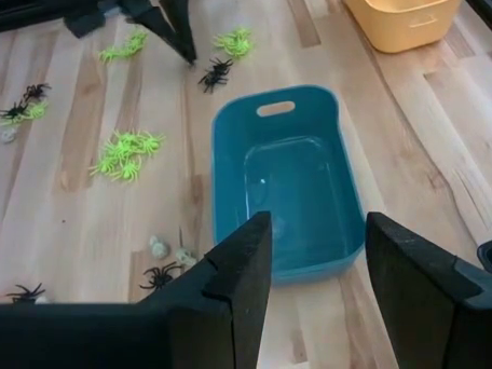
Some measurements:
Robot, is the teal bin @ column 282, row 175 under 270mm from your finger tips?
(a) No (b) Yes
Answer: b
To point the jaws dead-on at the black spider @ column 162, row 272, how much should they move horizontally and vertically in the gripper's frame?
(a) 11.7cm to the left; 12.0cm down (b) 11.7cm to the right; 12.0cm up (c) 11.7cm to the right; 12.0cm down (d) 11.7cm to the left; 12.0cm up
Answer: a
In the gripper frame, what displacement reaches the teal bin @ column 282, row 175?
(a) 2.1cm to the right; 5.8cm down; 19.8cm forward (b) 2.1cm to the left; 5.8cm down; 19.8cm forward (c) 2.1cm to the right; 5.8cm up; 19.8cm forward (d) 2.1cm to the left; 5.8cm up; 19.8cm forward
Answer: b
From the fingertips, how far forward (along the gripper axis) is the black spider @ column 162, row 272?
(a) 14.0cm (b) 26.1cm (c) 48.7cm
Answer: a
